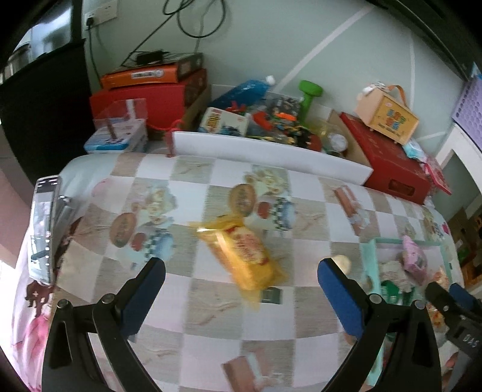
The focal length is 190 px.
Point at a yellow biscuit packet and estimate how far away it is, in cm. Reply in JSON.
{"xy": [235, 245], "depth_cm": 17.4}
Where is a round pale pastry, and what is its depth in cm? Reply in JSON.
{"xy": [343, 263], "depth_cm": 19.0}
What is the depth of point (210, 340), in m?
0.16
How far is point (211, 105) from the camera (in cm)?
48.5
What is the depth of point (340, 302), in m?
0.07
